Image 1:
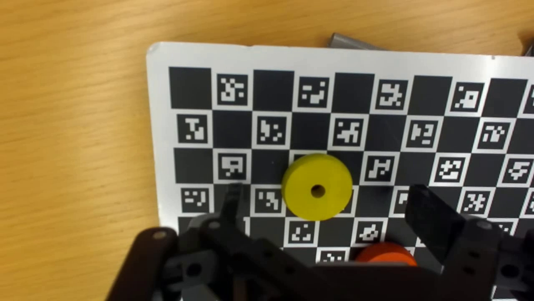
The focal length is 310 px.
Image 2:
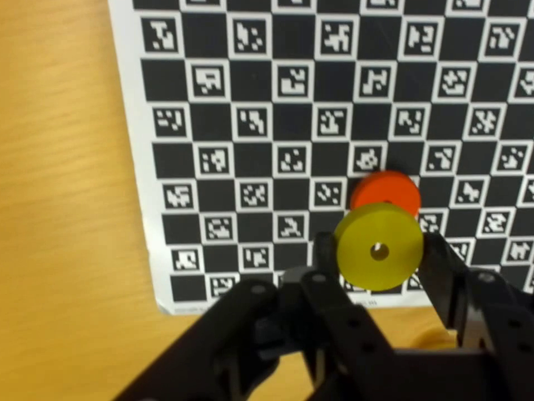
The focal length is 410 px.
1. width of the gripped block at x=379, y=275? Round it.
0.04 metres.
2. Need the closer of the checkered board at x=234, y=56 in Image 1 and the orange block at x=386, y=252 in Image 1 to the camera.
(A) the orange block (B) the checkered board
B
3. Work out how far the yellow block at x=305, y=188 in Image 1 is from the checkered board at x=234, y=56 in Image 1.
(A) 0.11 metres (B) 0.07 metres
B
